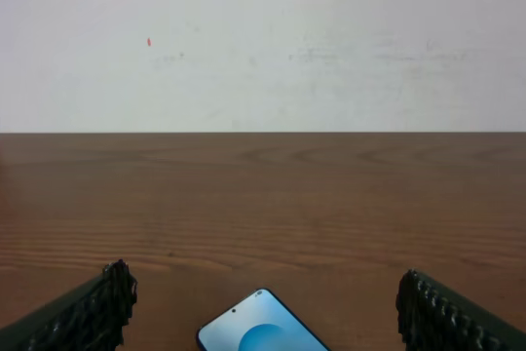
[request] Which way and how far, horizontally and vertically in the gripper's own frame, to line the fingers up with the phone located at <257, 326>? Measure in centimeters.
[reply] Left: 0.6 centimetres / down: 15.3 centimetres
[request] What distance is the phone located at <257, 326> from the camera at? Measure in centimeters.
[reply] Approx. 25.9 centimetres
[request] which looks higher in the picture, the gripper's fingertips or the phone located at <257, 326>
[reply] The gripper's fingertips
